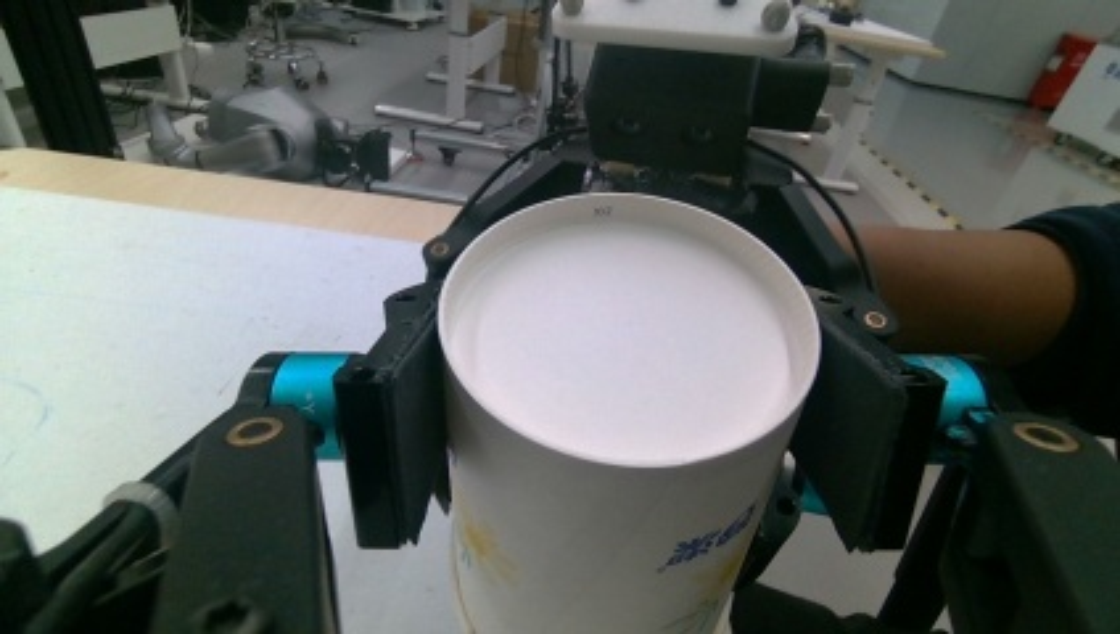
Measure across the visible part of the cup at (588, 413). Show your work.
Actual span ≈ 4.9 cm
Edge pixels: (447, 413), (799, 413)
Span in pixels = 799 − 447 = 352 px
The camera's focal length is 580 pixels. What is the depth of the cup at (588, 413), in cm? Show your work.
Depth = focal length × actual span / span in pixels = 580 × 4.9 / 352 = 8.1 cm
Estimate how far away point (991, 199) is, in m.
2.73
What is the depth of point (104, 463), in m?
0.25
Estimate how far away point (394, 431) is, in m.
0.07
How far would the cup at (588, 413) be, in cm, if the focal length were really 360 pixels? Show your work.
Depth = focal length × actual span / span in pixels = 360 × 4.9 / 352 = 5.0 cm
